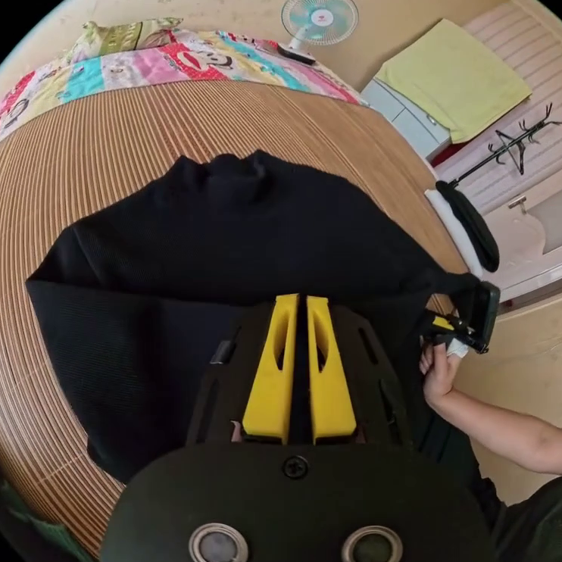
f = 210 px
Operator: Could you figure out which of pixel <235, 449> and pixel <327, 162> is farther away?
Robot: Pixel <327, 162>
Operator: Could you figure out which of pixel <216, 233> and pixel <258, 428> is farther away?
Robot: Pixel <216, 233>
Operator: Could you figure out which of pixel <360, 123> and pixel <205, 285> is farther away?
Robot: Pixel <360, 123>
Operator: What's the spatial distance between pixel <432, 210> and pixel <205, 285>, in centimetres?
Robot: 76.6cm
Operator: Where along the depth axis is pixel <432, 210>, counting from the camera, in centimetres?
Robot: 61.9cm
